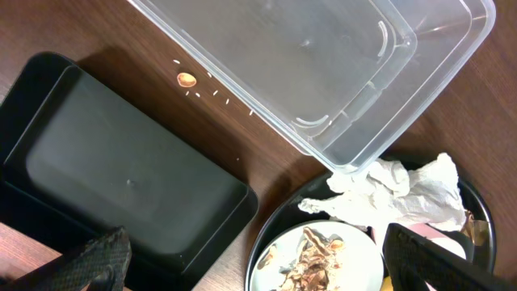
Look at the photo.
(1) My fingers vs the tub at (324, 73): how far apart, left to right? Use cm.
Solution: 7.6 centimetres to the right.
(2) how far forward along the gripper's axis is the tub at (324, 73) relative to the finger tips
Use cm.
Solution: Roughly 24.6 centimetres.
